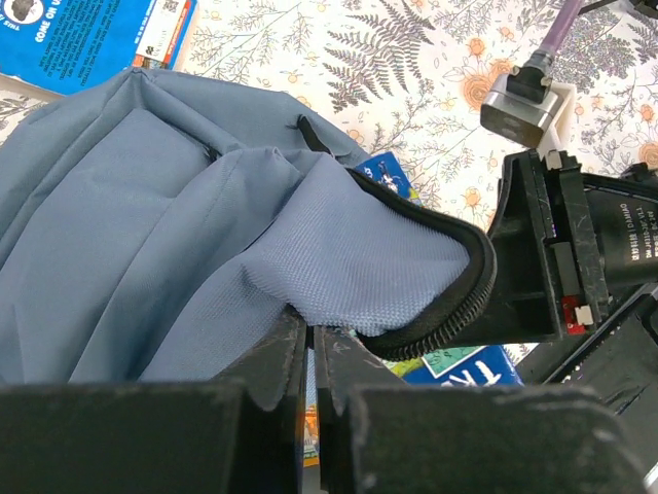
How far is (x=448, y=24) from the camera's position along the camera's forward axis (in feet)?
1.58

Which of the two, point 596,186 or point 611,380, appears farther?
point 611,380

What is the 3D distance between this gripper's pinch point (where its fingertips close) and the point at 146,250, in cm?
14.3

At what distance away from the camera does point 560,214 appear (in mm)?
233

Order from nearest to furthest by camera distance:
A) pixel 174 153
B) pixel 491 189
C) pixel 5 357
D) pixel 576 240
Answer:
pixel 576 240, pixel 5 357, pixel 174 153, pixel 491 189

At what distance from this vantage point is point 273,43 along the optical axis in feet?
1.41

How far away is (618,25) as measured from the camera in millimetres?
537

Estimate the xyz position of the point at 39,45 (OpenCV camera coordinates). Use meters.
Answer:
(-0.239, -0.166, 0.357)

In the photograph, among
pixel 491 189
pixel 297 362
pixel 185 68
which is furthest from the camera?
pixel 491 189

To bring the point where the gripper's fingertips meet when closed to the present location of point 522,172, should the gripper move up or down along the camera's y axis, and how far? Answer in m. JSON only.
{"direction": "up", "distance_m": 0.060}

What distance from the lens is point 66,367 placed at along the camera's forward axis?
10.01 inches

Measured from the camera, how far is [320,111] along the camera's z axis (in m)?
0.43

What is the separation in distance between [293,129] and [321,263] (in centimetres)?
23.1

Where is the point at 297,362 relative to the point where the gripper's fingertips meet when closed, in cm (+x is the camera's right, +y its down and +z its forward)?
(-0.1, 0.3, -6.0)

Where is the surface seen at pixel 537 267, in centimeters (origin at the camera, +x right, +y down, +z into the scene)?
(10.9, 1.1, 23.3)

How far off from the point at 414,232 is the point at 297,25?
0.36 meters

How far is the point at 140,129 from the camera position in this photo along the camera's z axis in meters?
0.32

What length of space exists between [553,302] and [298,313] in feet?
0.52

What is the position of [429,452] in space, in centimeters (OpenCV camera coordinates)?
(0.7, 1.4, 3.1)

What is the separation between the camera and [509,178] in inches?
9.41

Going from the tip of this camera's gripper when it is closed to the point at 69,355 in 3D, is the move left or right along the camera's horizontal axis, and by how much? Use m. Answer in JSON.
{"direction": "left", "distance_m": 0.148}

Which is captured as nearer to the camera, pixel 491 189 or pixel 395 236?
pixel 395 236

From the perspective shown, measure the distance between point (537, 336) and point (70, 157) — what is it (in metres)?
0.31

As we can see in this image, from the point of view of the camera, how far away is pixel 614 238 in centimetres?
22.7

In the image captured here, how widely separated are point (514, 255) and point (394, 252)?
0.380 feet

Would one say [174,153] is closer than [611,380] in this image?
Yes

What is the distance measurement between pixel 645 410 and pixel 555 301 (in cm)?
31.6
